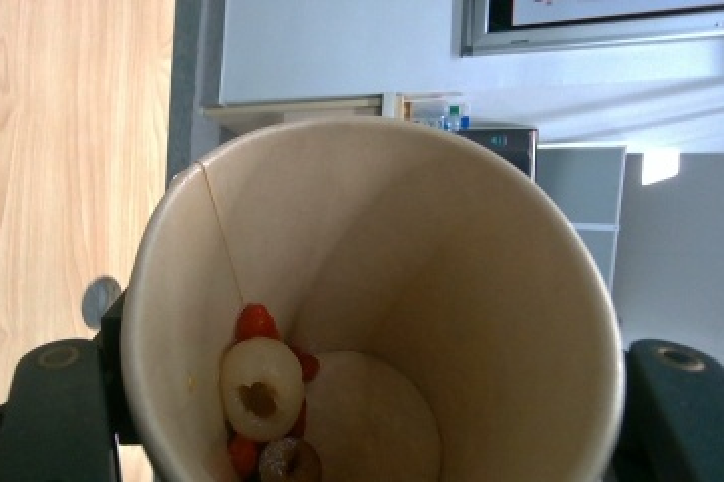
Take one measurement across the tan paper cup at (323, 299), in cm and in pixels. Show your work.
Real size ≈ 7.6 cm
Endpoints: (127, 298), (610, 301)
Size in the image = √((610 − 127)² + (301 − 298)²) = 483 px
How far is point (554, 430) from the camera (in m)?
0.068
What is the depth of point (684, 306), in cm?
204.1
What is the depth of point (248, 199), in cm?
9.5
